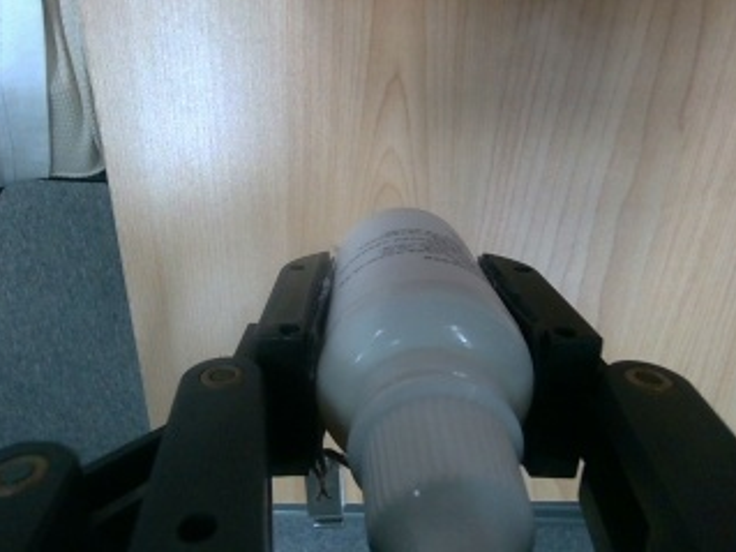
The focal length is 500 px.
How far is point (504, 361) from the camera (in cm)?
7.3
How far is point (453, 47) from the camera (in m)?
0.206
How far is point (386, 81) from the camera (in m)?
0.210
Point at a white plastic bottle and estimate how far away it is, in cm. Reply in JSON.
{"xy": [425, 363], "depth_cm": 6.8}
